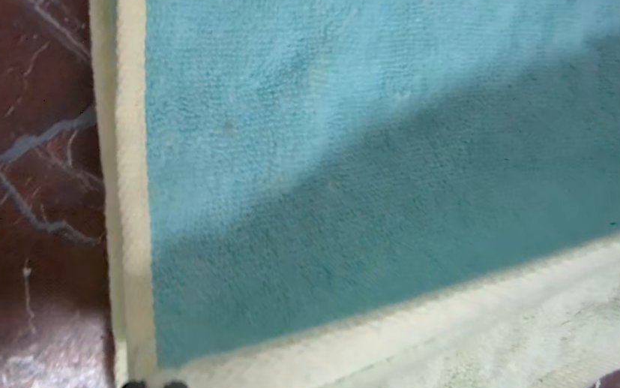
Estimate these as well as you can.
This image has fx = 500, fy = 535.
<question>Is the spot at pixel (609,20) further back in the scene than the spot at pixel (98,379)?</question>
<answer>Yes</answer>
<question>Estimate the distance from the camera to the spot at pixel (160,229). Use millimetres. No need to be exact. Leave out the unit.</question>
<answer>124</answer>
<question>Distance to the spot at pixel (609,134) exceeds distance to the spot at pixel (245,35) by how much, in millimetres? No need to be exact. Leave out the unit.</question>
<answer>89</answer>
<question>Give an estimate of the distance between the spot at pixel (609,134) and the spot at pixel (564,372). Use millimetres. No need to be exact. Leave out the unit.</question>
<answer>95</answer>
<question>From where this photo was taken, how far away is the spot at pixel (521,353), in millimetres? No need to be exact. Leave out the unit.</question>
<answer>229</answer>
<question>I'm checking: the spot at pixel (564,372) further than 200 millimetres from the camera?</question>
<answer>Yes</answer>
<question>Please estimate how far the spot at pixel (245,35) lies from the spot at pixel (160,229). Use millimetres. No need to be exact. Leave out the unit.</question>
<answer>51</answer>
